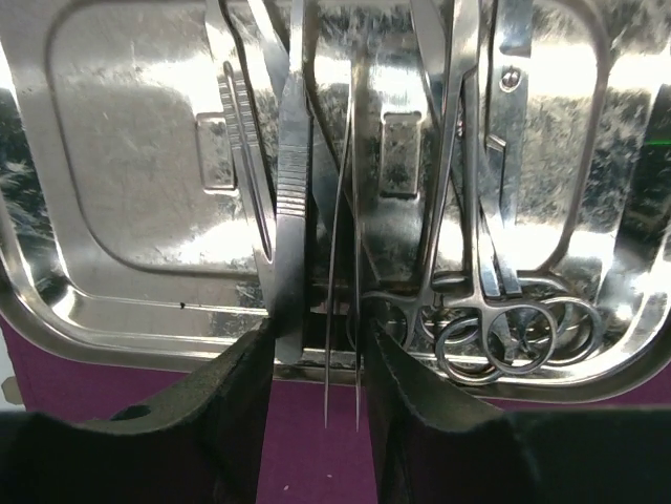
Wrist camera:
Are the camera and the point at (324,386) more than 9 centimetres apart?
Yep
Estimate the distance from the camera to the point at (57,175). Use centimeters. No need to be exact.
About 14 centimetres
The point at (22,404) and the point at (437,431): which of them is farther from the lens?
The point at (22,404)
